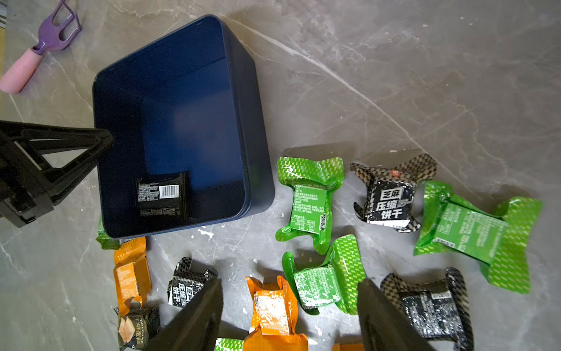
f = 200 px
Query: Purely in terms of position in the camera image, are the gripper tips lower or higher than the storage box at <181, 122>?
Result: In the camera image, the gripper tips appear lower than the storage box at <181, 122>.
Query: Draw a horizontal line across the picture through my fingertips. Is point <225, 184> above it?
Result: Yes.
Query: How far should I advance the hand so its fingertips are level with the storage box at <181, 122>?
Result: The approach depth from the fingertips to the storage box at <181, 122> is about 20.4 centimetres.
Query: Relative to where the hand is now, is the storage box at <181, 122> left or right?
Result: Relative to the gripper, the storage box at <181, 122> is on the left.
